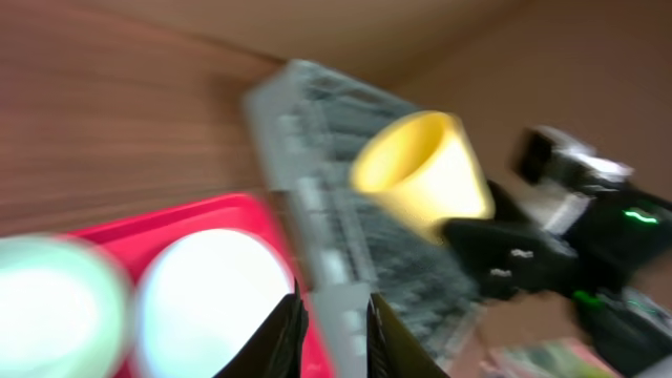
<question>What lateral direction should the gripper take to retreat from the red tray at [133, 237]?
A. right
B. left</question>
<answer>A</answer>
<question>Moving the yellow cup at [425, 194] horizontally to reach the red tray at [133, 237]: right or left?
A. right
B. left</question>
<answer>B</answer>
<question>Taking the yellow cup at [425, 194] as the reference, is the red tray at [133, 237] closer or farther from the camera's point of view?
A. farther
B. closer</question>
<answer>A</answer>
